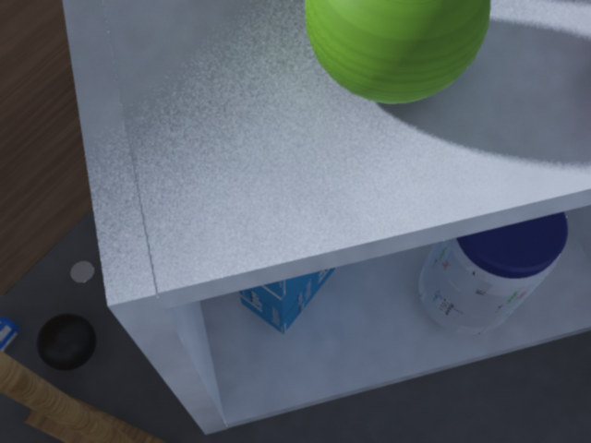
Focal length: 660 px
In this image, the coin near column 82, row 271 is behind the spot at column 551, row 135 by roughly 0.286 metres.
Seen from the camera, the ball near column 66, row 341 lies at a depth of 0.481 metres.
The additional distance from the camera to the spot at column 175, row 62, beyond the spot at column 428, row 36, is 0.056 metres.
Measured from the camera, the spot at column 263, row 281 is 0.247 metres away.
